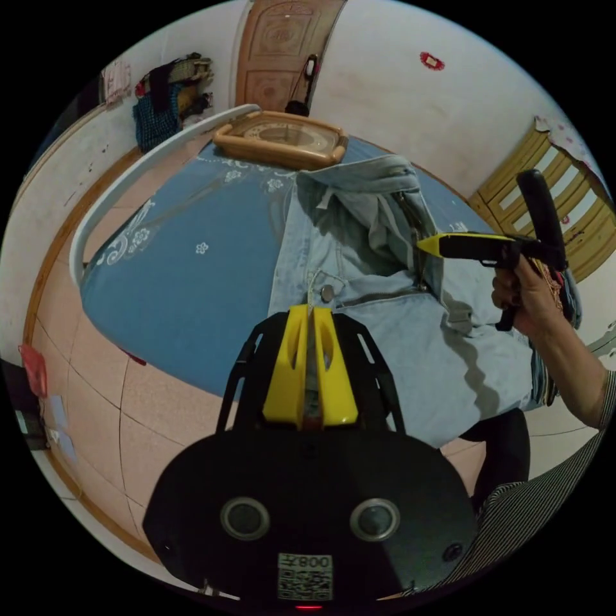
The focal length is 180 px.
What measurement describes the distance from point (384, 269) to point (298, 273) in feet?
0.594

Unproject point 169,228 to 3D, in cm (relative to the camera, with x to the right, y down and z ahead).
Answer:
(-31.2, -18.7, 30.3)

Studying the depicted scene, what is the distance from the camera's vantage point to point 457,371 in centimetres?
32.6

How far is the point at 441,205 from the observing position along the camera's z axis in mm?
606

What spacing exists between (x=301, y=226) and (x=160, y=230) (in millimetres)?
324

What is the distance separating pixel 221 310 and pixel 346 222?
31.9 cm

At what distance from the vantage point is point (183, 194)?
339 millimetres

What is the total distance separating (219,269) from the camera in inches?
11.94

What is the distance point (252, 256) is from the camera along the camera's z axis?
0.326m

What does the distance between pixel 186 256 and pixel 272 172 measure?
0.353m

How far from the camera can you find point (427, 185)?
63.2 cm

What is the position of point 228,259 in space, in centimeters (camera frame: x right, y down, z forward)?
(-15.5, -10.1, 31.3)

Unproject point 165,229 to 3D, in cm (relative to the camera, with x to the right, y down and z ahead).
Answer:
(-32.4, -18.6, 30.0)

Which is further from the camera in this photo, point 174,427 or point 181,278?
point 174,427

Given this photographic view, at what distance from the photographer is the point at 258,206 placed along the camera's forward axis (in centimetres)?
37.2

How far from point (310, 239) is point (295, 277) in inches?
3.75

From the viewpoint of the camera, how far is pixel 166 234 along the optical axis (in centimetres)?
29.7

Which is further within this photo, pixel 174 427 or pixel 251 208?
pixel 174 427

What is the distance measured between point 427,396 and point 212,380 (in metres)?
0.405

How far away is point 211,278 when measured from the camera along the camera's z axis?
29.5cm

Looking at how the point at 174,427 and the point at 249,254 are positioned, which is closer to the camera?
the point at 249,254

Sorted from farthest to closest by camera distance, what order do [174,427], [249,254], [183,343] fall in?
[174,427] > [249,254] > [183,343]

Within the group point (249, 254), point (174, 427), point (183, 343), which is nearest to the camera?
point (183, 343)
